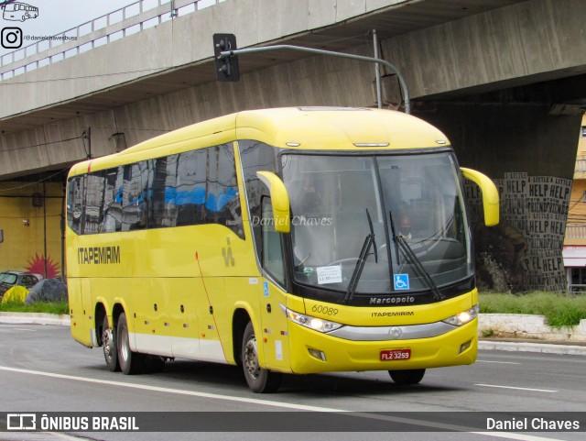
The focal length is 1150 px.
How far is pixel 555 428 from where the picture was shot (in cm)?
991

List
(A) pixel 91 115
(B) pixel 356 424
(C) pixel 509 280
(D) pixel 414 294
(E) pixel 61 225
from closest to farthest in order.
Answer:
(B) pixel 356 424
(D) pixel 414 294
(C) pixel 509 280
(A) pixel 91 115
(E) pixel 61 225

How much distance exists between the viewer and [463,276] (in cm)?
1340

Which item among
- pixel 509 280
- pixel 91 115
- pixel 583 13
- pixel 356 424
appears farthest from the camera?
pixel 91 115

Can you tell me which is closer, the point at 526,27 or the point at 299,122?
the point at 299,122

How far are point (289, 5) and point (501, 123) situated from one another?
815cm

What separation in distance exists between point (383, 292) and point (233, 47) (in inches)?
604

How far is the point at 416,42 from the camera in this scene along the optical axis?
30.5m

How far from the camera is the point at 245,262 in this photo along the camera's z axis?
1430 cm

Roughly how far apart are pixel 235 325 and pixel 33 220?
55.5 m

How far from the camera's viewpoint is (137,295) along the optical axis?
1836 cm

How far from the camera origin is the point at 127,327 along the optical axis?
18.8 m

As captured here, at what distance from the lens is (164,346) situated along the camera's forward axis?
1723cm

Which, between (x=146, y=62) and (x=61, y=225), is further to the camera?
(x=61, y=225)

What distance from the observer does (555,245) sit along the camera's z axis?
3634 centimetres

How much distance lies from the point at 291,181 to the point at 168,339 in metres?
4.78

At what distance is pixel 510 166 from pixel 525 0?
9.38 metres

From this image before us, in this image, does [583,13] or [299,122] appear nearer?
[299,122]

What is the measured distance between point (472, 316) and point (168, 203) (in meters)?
5.40

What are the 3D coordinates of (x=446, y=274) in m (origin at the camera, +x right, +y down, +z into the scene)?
(1.77, 0.62, 13.27)

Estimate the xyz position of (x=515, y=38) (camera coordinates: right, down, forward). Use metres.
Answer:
(5.23, -4.27, 27.05)

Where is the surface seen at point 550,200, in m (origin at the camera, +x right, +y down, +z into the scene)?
(8.15, -0.64, 36.31)

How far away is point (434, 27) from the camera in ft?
97.3
